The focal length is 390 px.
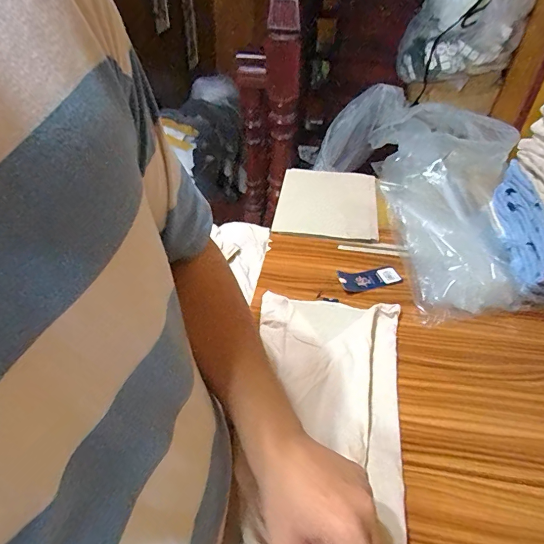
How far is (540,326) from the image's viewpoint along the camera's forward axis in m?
0.619

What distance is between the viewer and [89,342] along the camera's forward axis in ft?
0.676

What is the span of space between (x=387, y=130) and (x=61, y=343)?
1.741 meters

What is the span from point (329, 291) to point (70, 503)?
0.516 metres

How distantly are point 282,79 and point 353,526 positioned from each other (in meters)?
1.610

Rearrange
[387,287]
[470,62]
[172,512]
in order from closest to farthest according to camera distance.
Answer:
[172,512], [387,287], [470,62]

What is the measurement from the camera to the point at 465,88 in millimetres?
1558

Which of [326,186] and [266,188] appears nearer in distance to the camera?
[326,186]

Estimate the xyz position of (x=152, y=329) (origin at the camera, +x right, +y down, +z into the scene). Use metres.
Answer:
(-0.077, 0.037, 0.248)

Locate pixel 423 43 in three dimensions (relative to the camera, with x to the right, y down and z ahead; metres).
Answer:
(0.657, -0.991, 1.680)

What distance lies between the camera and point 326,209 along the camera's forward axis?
0.851m

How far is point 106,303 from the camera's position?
0.211m

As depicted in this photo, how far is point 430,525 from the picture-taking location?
412 mm

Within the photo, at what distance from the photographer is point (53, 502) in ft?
0.648

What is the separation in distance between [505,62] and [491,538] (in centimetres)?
169.1

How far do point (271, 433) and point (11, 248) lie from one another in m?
0.256

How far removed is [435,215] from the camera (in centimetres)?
68.6

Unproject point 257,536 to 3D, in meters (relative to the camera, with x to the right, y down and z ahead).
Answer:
(-0.014, 0.240, 0.351)

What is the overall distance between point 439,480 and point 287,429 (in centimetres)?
22.9

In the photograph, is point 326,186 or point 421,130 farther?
point 421,130

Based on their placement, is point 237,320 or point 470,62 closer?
point 237,320

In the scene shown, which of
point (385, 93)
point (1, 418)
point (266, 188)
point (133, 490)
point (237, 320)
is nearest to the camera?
point (1, 418)

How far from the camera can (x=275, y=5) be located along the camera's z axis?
1418 mm
